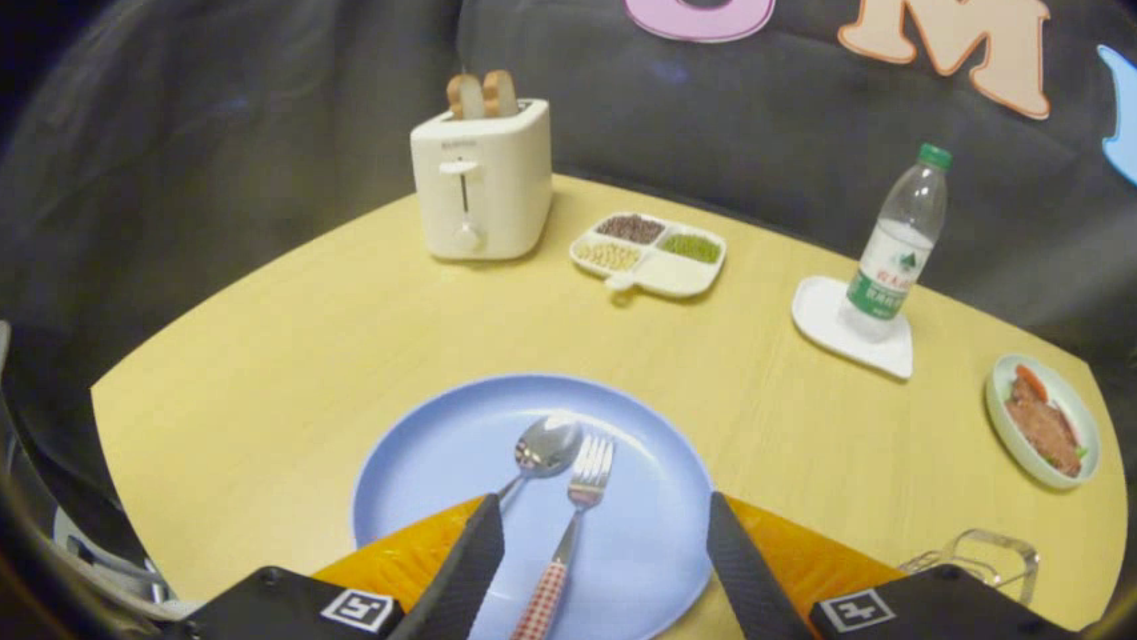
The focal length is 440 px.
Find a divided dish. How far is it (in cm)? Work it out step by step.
Pixel: (648, 255)
Edge pixels: (573, 242), (720, 271)
Size in pixels = sqrt((720 - 573)**2 + (271 - 242)**2) = 150 px
Physical size ~ 16.4 cm
Depth = focal length * physical size / size in pixels = 440 * 16.4 / 150 = 48.1 cm
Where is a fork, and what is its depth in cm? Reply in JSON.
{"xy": [563, 555], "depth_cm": 20.8}
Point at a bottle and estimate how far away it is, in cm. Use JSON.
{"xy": [895, 248], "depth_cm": 33.5}
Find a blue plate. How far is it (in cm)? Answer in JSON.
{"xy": [425, 462], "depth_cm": 24.3}
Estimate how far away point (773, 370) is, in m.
0.360
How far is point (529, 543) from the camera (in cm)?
21.7
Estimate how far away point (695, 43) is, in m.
0.499
